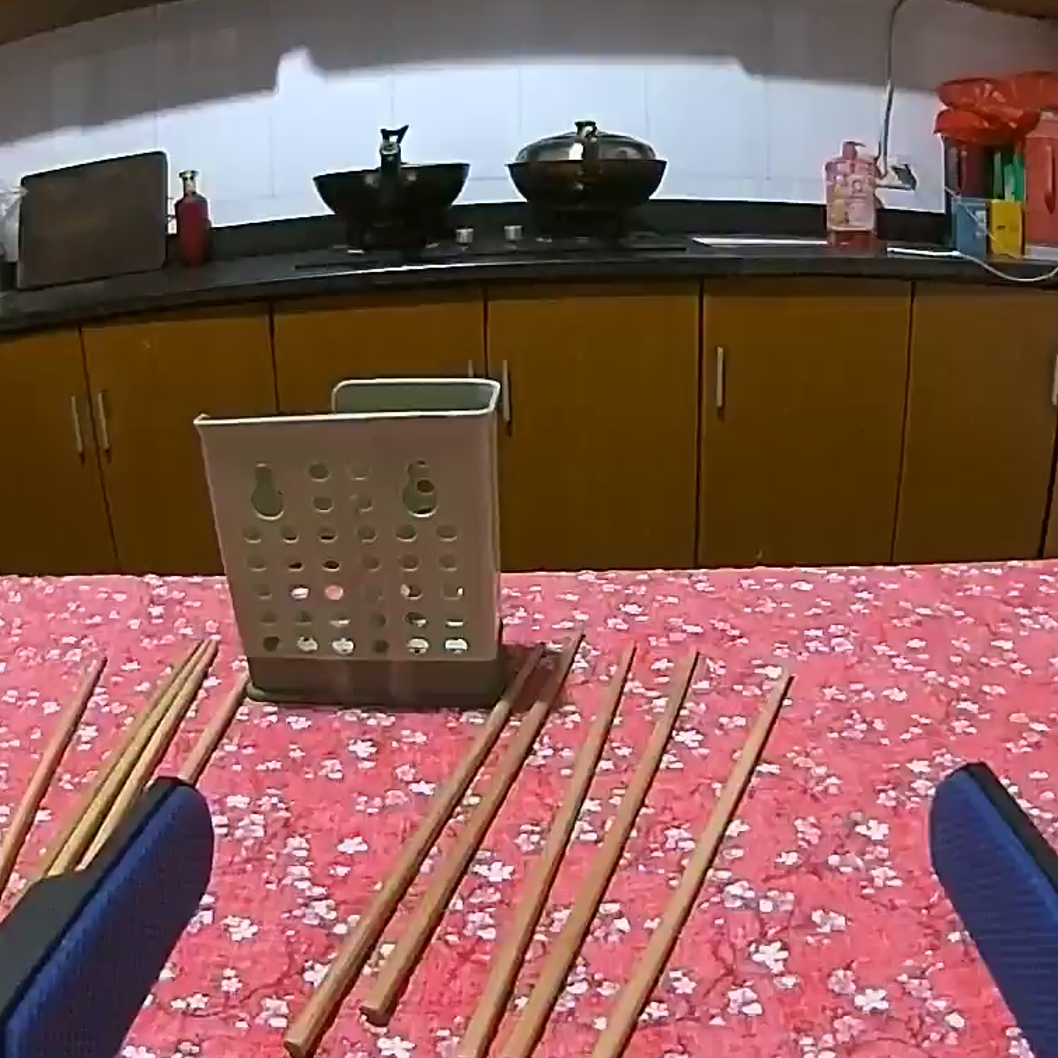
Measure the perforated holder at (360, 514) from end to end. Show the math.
Real span ≈ 15.8 cm
Endpoints: (347, 382), (351, 704)
Span in the image = √((351 - 347)² + (704 - 382)²) = 322 px
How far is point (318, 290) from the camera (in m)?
1.42
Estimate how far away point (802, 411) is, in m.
1.57
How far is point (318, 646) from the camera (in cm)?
39.8
